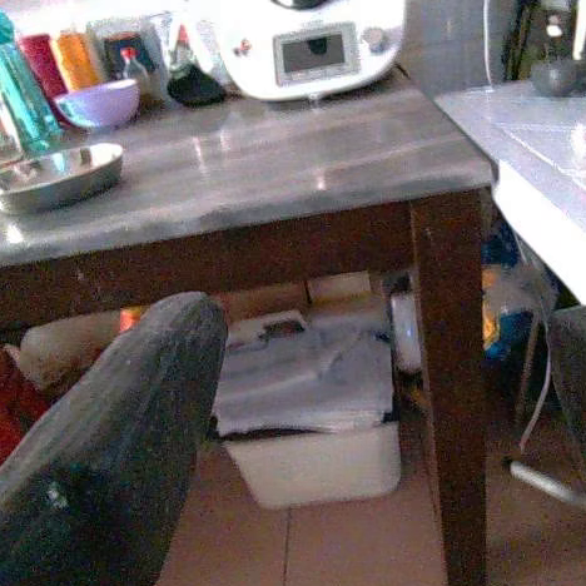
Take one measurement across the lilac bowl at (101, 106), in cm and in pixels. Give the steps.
True size: about 12.7 cm
Edge pixels: (65, 116), (139, 97)
Size in the image = sqrt((139 - 65)^2 + (116 - 97)^2) = 76 px
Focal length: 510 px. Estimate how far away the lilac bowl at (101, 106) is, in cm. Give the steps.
Distance from the camera = focal length * true size / size in the image = 510 * 12.7 / 76 = 85.2 cm
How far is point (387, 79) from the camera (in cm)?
84.0
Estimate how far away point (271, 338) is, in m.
1.017
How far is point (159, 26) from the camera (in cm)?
97.9
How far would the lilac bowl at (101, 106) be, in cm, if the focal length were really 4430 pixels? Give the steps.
Distance from the camera = focal length * true size / size in the image = 4430 * 12.7 / 76 = 740.3 cm
